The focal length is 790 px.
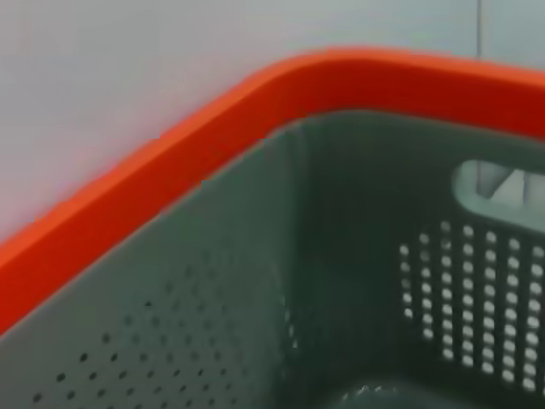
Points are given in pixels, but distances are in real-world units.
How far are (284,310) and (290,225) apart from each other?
4.5 centimetres

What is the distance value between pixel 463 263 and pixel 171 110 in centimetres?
14.2

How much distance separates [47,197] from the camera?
0.272m

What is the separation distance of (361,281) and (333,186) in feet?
0.185

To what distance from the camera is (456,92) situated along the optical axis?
0.966 ft

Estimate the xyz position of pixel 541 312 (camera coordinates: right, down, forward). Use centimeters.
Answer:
(11.4, 4.6, 33.3)

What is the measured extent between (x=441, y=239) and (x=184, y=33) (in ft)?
0.458

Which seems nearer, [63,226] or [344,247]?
[63,226]

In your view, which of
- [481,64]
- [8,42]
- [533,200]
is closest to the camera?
[8,42]

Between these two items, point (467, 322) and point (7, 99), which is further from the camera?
point (467, 322)

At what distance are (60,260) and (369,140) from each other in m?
0.132

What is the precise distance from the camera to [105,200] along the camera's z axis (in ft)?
0.890

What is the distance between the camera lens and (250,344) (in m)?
0.356

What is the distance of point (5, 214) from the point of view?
263 mm

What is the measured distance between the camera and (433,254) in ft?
1.147

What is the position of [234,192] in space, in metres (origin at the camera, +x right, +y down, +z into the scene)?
(-0.015, -0.005, 0.315)

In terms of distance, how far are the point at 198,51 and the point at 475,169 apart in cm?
11.9

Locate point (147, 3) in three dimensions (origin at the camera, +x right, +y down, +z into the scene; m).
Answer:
(-0.043, -0.069, 0.275)

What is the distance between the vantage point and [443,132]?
307 mm

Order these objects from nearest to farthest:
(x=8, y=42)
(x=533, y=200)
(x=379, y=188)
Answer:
(x=8, y=42), (x=379, y=188), (x=533, y=200)

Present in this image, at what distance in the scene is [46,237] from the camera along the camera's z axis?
0.259m

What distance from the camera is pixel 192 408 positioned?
1.121ft

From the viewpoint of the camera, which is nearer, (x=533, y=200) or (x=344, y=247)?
(x=344, y=247)
